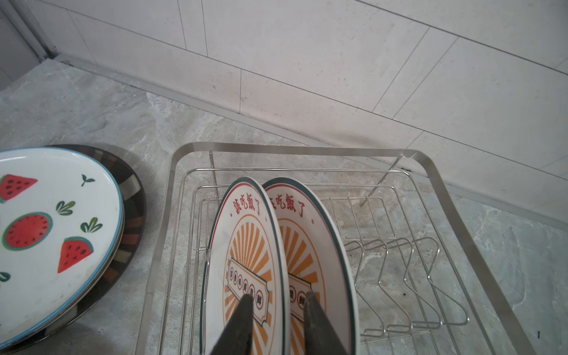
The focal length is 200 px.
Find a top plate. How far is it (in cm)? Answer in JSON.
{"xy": [62, 207], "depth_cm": 23.6}
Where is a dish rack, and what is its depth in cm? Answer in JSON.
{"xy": [421, 314], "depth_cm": 27.5}
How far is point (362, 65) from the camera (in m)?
0.29
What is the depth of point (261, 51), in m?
0.31
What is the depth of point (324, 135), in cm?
40.7
